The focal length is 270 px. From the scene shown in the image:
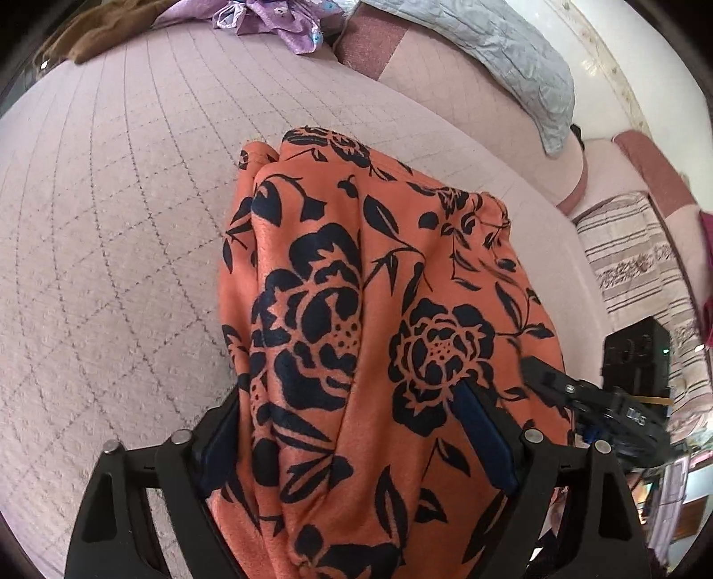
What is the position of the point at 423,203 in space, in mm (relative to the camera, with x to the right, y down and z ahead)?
(42, -64, 159)

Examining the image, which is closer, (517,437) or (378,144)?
(517,437)

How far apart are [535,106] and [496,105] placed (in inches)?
3.69

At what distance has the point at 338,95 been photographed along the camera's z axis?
0.274 metres

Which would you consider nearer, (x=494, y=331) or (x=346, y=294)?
(x=346, y=294)

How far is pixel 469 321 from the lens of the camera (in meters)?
0.147

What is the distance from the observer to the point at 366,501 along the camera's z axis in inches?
3.10

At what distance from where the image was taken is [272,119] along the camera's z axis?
0.200 meters

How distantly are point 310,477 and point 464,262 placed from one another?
0.159 meters

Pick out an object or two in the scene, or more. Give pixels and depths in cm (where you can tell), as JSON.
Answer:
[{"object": "orange garment", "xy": [369, 338], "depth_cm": 10.7}, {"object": "crumpled purple cloth", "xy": [285, 22]}, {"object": "pink quilted bed", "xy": [116, 232]}, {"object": "brown cloth", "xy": [103, 31]}, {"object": "grey quilt", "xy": [503, 58]}]

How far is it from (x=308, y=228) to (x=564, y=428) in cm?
20.1

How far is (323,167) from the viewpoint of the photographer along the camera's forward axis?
131 mm

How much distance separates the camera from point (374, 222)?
0.431 feet

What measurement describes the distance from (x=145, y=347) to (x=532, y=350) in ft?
0.764

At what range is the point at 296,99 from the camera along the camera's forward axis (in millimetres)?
230

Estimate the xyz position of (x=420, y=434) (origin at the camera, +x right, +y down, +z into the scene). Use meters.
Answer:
(0.027, 0.054, 0.105)

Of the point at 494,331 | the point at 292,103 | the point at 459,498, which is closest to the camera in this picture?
the point at 459,498

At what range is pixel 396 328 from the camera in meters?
0.118
